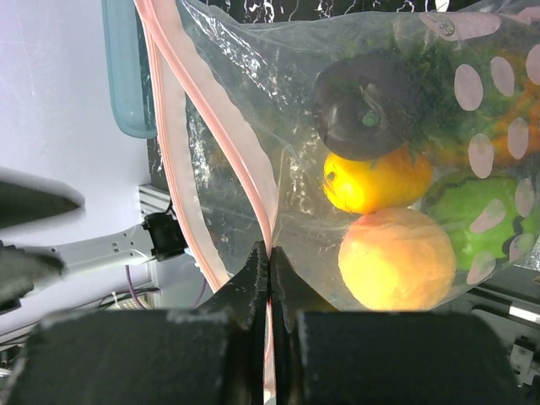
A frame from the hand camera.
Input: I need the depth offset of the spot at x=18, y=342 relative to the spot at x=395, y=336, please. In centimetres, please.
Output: Around 71.4 centimeters deeper.
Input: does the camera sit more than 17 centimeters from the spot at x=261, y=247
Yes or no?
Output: No
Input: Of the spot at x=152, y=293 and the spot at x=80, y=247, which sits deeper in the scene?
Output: Looks like the spot at x=152, y=293.
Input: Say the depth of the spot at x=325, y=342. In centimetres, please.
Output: It's 3.2 centimeters away.
